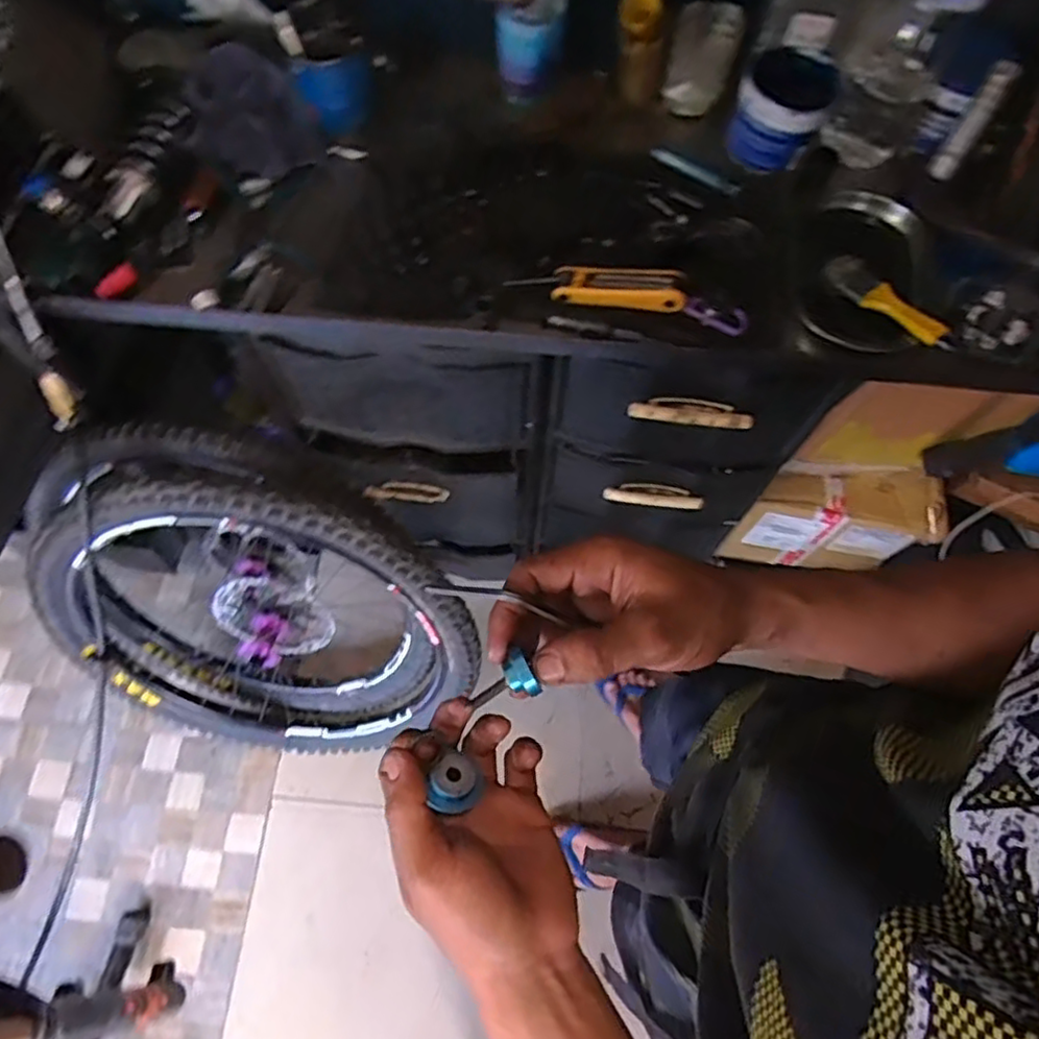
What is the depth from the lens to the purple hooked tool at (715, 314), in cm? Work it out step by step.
Opposite edges: (684, 306), (748, 327)
True size parallel to the image plane ≈ 6.9 cm
Apparent size = sqrt((748 - 684)^2 + (327 - 306)^2) = 67 px
Focal length ≈ 680 px
Depth = focal length * true size / apparent size = 680 * 6.9 / 67 = 70.0 cm
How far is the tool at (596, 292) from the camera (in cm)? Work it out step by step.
Opposite edges: (504, 283), (687, 292)
True size parallel to the image plane ≈ 19.0 cm
Apparent size = sqrt((687 - 504)^2 + (292 - 283)^2) = 183 px
Depth = focal length * true size / apparent size = 680 * 19.0 / 183 = 70.6 cm
